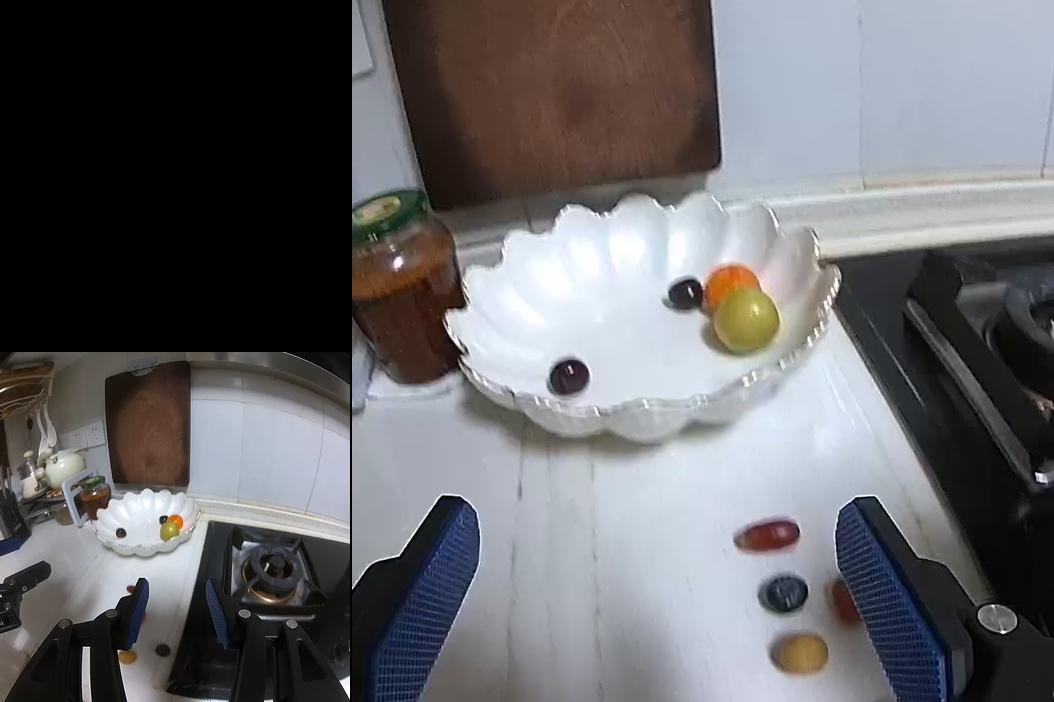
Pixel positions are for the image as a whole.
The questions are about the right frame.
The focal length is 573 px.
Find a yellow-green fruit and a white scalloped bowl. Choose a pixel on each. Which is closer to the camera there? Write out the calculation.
Yellow-green fruit: pixel (745, 322), depth ≈ 39.7 cm
White scalloped bowl: pixel (572, 289), depth ≈ 49.7 cm
Compare the depths: 39.7 < 49.7
Closer: yellow-green fruit
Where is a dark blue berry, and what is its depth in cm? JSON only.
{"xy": [782, 593], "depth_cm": 26.6}
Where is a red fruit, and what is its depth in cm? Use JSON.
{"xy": [769, 536], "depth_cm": 29.4}
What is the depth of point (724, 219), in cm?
49.9
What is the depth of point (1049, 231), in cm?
53.7
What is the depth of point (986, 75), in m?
0.473
